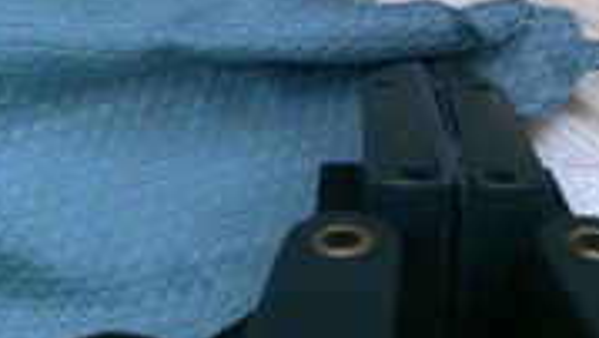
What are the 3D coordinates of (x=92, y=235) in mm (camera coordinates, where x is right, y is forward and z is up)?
(-26, 96, -8)

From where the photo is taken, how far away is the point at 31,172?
0.10m

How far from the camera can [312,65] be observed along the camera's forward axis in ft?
0.33

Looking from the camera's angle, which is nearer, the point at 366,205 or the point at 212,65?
the point at 366,205

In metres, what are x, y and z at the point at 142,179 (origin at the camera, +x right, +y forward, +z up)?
(-0.020, 0.098, -0.001)

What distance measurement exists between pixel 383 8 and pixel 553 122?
3.2 cm

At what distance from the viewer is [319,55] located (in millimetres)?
96

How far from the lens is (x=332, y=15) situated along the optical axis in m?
0.10

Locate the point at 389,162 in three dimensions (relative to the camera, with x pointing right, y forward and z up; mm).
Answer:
(10, 77, 1)

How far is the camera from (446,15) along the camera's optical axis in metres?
0.10

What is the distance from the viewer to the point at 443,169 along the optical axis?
7.8 cm

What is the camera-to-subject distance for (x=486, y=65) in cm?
10.0

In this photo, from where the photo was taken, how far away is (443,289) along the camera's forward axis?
0.08 meters

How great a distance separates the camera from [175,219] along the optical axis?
0.10 metres

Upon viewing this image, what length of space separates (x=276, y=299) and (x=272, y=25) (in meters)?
0.05

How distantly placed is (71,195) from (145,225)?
0.01 m

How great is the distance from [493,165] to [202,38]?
4.3cm

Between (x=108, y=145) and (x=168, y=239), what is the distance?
0.02 meters

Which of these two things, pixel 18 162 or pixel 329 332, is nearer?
pixel 329 332

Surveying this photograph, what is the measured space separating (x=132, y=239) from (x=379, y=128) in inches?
1.40
